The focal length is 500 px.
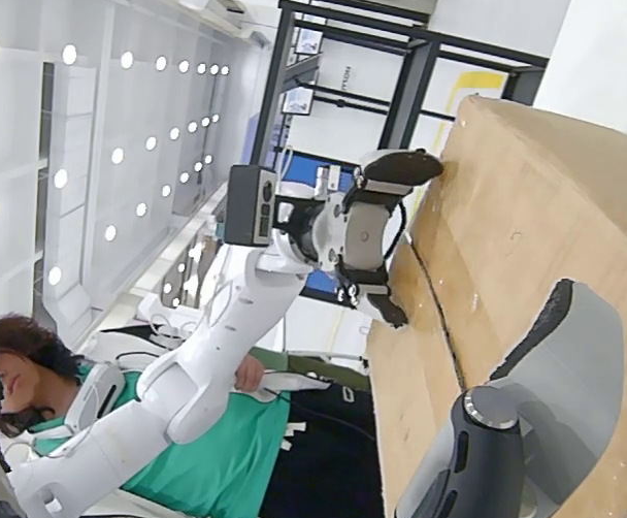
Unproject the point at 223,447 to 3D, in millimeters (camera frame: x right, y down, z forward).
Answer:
(-174, 351, 899)

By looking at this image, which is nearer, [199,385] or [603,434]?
[603,434]

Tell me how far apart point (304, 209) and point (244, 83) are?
6.079 meters

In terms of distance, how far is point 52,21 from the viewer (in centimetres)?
438.5

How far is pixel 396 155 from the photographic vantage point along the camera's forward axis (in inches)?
15.14

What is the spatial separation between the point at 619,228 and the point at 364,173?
238 mm

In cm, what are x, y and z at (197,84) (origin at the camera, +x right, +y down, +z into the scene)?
(-150.7, -218.6, 609.2)

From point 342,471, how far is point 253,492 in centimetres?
17.0

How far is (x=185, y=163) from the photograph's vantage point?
6.138 meters

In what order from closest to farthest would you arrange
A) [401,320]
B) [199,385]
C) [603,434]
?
1. [603,434]
2. [401,320]
3. [199,385]

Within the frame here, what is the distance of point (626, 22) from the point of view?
0.460 metres

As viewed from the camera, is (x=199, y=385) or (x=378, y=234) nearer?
(x=378, y=234)

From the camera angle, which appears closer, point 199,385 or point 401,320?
point 401,320

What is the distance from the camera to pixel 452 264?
1.054 feet

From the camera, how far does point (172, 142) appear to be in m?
6.052

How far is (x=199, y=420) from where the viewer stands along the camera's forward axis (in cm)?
69.0

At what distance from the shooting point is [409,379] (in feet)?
1.109

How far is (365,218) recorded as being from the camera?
425 millimetres

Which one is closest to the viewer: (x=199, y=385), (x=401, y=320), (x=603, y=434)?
(x=603, y=434)

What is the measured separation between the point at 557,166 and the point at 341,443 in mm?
814

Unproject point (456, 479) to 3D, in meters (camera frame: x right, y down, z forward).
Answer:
(0.020, 0.031, 0.071)

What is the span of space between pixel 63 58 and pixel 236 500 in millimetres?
5018

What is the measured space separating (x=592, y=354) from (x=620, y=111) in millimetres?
445
